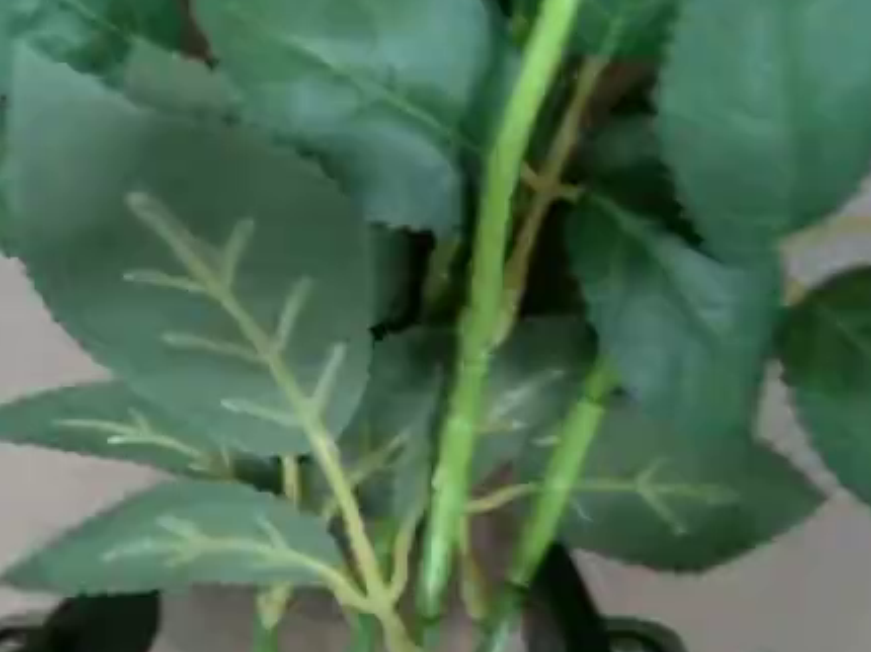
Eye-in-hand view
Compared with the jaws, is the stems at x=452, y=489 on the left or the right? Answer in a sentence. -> It's right for the stems at x=452, y=489.
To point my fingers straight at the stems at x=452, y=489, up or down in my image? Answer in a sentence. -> Go up to aim at the stems at x=452, y=489.
